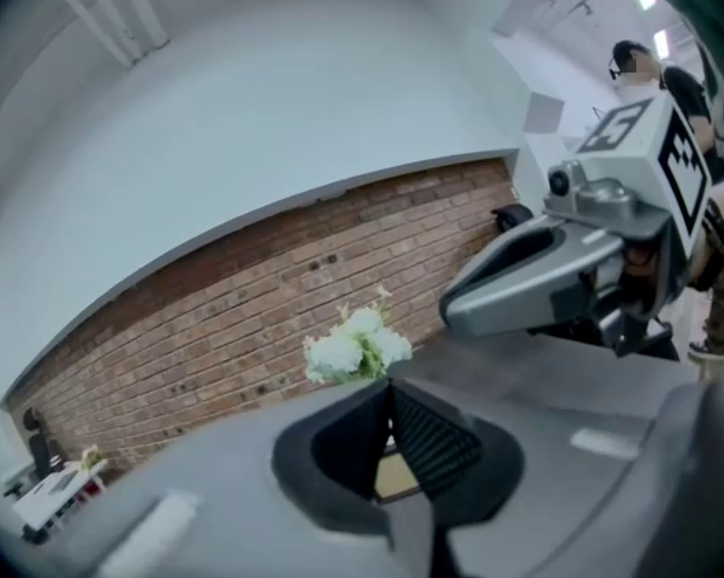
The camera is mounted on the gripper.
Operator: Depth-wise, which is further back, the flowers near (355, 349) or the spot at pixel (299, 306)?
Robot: The spot at pixel (299, 306).
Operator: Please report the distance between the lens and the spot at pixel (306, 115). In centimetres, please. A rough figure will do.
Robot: 62 cm.
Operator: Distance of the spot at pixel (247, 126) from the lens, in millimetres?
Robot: 586 mm.
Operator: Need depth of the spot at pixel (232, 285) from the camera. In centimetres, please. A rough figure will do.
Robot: 73 cm.
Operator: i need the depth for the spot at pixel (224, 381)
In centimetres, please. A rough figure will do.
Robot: 72 cm.
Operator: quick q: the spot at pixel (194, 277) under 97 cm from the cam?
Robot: Yes.
